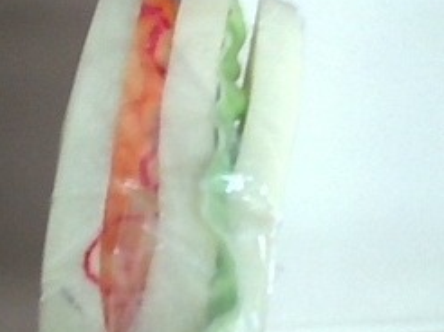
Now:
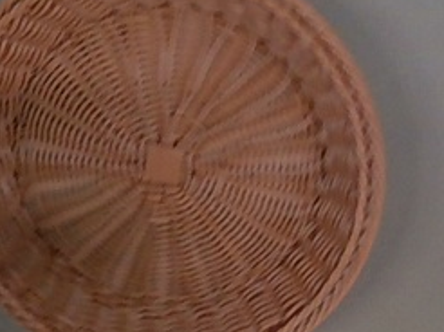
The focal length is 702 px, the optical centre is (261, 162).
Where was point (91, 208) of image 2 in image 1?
out of view
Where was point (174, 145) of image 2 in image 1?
out of view
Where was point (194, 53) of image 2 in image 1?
out of view
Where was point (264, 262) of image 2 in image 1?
out of view
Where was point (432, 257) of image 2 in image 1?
out of view
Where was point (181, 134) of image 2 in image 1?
out of view
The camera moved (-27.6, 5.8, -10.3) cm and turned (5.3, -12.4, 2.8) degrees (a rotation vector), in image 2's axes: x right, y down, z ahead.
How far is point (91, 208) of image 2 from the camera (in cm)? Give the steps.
Same point in image 1: out of view, so can't triangulate
Estimated depth ≈ 50.8 cm
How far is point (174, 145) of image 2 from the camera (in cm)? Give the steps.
Same point in image 1: out of view, so can't triangulate
Estimated depth ≈ 49.5 cm
